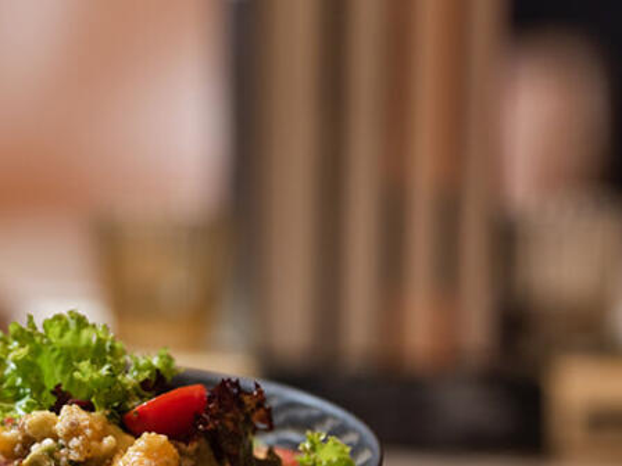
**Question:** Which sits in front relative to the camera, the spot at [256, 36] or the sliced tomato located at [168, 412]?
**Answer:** The sliced tomato located at [168, 412].

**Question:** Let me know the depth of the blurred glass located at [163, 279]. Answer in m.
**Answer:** 1.53 meters.

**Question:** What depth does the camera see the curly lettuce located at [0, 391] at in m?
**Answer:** 0.74 meters.

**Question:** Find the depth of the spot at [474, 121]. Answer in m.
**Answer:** 1.48 meters.

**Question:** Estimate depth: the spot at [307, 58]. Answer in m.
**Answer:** 1.52 meters.

